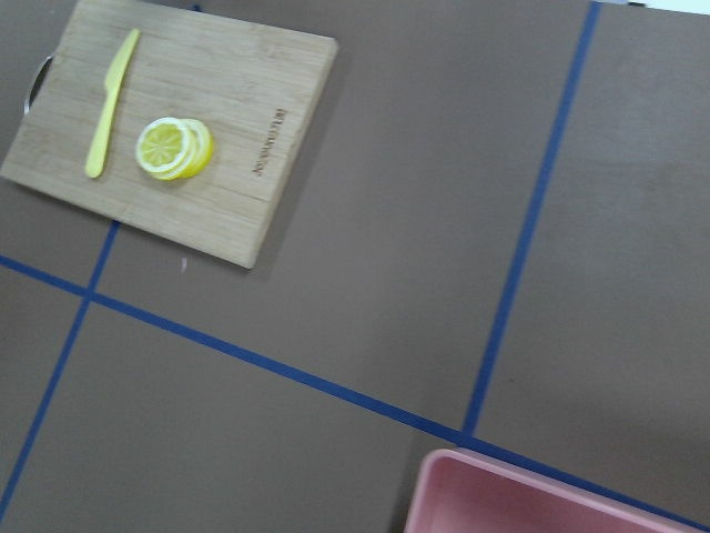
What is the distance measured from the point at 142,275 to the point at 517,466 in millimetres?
389

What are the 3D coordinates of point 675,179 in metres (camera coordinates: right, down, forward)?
(0.257, -0.069, 0.412)

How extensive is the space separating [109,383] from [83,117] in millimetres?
290

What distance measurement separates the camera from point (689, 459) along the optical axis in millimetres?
370

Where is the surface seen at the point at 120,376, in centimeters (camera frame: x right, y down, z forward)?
(-23.1, 11.0, 50.1)

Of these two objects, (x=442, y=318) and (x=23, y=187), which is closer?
(x=442, y=318)

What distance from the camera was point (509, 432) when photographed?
0.40 meters

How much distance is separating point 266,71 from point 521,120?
0.829ft

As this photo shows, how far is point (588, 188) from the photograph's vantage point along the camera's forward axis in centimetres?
42.8

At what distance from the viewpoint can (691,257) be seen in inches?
15.65

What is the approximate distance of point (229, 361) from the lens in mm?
476

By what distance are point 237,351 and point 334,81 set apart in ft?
0.91

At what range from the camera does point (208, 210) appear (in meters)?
0.50

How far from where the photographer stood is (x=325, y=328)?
459 millimetres

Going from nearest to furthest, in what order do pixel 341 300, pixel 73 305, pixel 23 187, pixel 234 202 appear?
1. pixel 341 300
2. pixel 234 202
3. pixel 73 305
4. pixel 23 187

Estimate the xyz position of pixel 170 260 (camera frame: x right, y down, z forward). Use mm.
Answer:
(-186, -4, 514)

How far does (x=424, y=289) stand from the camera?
44.4 centimetres

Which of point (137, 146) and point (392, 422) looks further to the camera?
point (137, 146)

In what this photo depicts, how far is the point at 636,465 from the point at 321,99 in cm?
41.5

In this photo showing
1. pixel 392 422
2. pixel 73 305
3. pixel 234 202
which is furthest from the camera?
pixel 73 305

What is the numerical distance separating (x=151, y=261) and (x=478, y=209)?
325 mm

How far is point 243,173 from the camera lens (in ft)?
1.63

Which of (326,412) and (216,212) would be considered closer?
(326,412)
